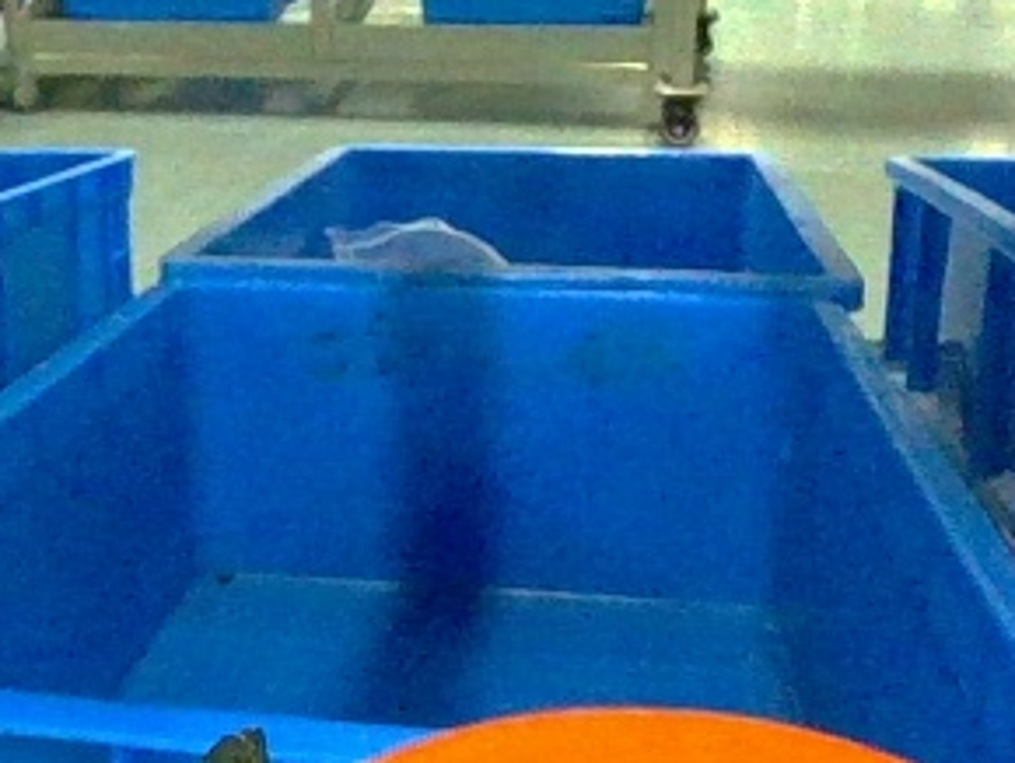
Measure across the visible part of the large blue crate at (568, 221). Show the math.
Physical span ≈ 34.1 cm
Edge pixels: (249, 207), (826, 233)
Span in pixels = √((826 − 249)² + (233 − 207)²) = 578 px
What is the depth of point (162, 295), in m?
0.66
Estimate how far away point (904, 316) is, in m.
1.06
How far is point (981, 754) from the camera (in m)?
0.34
